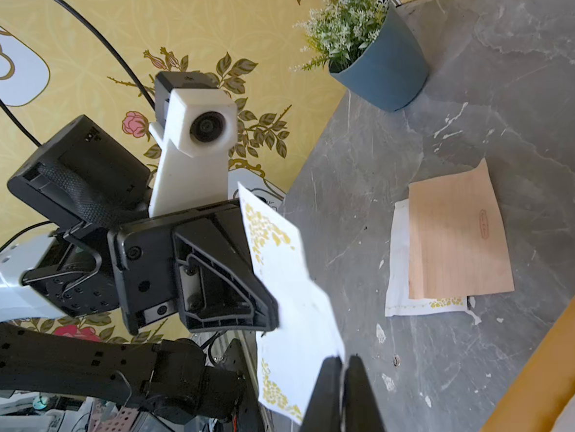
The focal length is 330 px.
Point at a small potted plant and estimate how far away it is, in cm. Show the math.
Location: (358, 35)
Edge pixels: (324, 8), (403, 107)
Span in pixels = √((403 − 324)² + (107 − 8)²) = 127 px
True span ≈ 18.5 cm
Depth = focal length × true span ÷ span in pixels = 330 × 18.5 ÷ 127 = 48.1 cm
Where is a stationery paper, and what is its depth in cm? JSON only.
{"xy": [293, 350], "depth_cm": 16.5}
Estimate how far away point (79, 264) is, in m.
0.254
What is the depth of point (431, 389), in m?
0.307
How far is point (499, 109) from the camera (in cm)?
40.2
